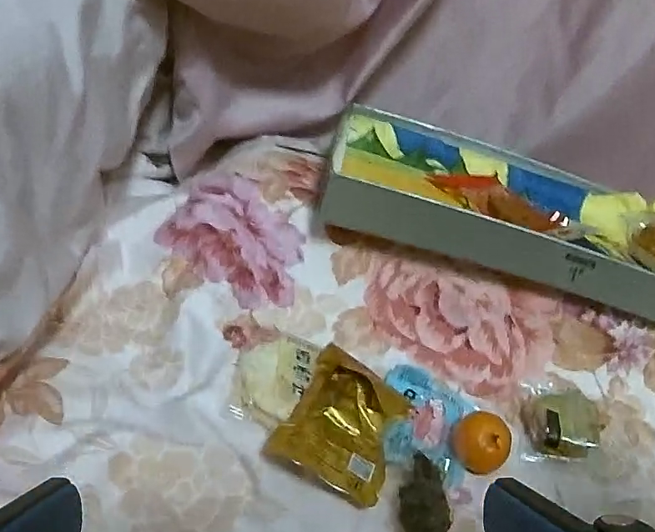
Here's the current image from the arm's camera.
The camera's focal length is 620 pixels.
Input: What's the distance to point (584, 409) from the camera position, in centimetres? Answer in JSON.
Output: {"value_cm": 38.7}
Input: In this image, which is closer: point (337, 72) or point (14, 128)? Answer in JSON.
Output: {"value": "point (14, 128)"}
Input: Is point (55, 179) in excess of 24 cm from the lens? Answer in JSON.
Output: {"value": true}
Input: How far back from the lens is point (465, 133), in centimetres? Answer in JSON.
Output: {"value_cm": 70.6}
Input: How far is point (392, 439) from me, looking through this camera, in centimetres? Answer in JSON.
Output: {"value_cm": 33.2}
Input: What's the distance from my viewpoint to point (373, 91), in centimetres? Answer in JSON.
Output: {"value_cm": 68.7}
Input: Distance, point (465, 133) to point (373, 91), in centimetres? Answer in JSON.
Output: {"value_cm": 11.7}
